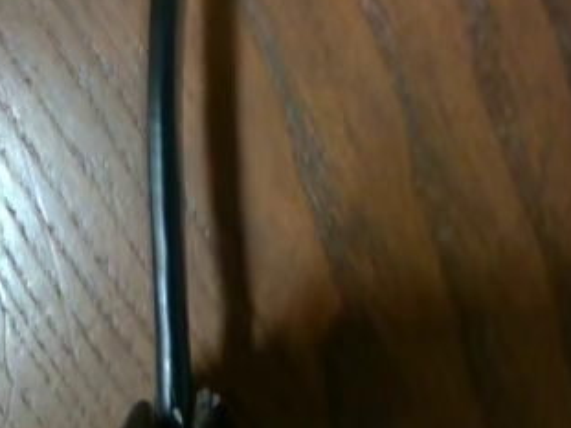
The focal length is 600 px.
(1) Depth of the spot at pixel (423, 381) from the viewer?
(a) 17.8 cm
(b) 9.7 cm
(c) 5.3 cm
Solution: b
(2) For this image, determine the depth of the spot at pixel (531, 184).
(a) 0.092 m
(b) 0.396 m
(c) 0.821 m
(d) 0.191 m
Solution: a
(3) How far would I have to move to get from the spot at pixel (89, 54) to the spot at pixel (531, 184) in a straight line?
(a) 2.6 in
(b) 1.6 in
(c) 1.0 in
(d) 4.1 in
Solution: a
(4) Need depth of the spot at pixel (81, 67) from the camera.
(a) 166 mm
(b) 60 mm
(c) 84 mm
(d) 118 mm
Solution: c
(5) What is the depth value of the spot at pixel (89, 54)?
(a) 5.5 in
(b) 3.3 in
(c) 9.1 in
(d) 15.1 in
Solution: b
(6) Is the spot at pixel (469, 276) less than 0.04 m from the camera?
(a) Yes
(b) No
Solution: b
